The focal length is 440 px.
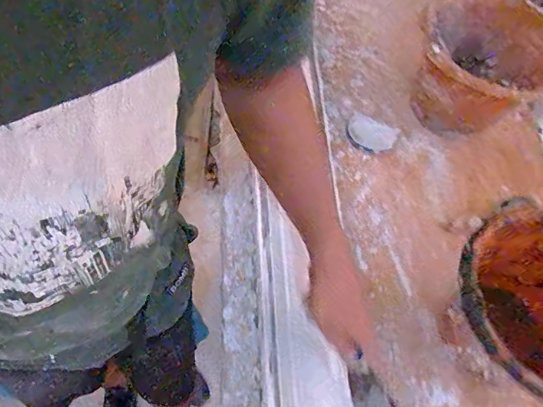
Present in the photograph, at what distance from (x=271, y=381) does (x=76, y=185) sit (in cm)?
40.5

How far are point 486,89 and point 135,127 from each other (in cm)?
63.1

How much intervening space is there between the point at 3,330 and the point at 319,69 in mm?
727

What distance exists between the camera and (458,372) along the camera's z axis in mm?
625

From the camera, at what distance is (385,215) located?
766mm

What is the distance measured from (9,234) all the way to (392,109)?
0.789m

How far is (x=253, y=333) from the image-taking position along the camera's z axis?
0.594 m

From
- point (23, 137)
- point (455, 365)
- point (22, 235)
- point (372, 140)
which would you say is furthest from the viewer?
point (372, 140)

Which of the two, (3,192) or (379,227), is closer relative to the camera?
(3,192)

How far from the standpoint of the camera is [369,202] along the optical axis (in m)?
0.774

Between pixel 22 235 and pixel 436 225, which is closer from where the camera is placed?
pixel 22 235

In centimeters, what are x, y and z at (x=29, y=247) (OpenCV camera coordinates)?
(-15.6, 2.8, 26.1)

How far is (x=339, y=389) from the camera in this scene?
54.9cm

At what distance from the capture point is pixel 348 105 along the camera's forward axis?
0.863m

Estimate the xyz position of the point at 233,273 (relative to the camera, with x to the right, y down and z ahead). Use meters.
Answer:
(-0.060, 0.109, 0.659)

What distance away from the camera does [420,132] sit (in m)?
0.871

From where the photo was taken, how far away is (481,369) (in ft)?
1.991

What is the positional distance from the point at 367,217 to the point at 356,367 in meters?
0.300

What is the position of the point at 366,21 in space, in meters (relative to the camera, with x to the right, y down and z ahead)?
(0.193, -0.383, 1.016)

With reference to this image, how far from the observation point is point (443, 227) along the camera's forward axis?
765 mm

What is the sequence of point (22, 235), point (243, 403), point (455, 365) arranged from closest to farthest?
point (22, 235) → point (243, 403) → point (455, 365)

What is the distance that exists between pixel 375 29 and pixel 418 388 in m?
0.740

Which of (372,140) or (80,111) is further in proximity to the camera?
(372,140)
